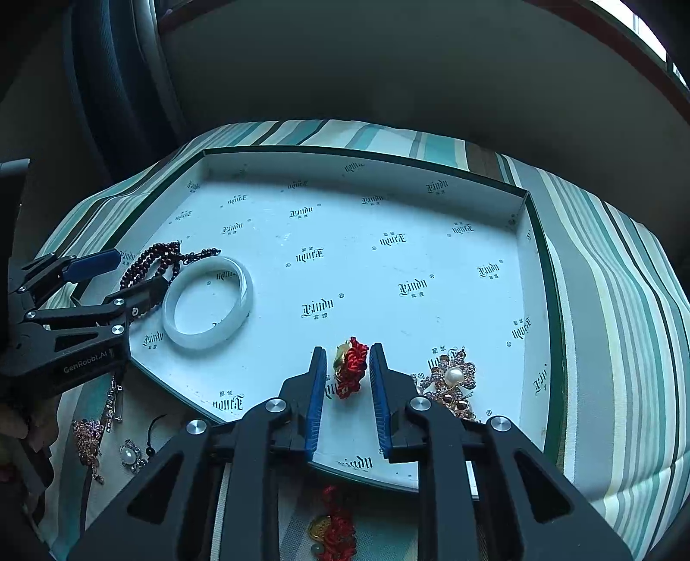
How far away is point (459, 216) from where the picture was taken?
0.200m

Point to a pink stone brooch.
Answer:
(89, 436)

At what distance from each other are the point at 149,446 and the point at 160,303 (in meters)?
0.104

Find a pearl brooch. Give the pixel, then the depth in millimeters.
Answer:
(453, 380), 109 millimeters

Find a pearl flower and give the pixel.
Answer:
(130, 455)

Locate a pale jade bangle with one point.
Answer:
[203,341]

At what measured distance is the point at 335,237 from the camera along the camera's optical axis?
19.0 centimetres

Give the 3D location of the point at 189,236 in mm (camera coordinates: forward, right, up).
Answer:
(200, -141, 47)

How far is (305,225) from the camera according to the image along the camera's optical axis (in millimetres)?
198

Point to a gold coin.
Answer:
(320, 528)

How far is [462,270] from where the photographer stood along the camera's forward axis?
16.8 cm

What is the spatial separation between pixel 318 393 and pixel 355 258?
10.4cm

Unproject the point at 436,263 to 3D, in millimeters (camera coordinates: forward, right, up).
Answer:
(173, 60, 18)

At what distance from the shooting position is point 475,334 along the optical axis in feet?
0.464

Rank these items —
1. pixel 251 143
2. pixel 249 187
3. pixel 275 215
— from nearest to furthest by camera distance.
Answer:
1. pixel 275 215
2. pixel 249 187
3. pixel 251 143

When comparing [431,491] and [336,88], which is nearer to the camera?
[431,491]

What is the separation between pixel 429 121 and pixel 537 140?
272 millimetres

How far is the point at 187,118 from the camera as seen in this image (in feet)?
2.061

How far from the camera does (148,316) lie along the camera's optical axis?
155 millimetres

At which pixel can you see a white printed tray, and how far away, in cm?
(345,268), 17.3 cm

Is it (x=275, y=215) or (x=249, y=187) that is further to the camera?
(x=249, y=187)

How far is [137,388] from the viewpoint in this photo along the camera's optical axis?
124mm

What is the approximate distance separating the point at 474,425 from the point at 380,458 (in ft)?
0.189
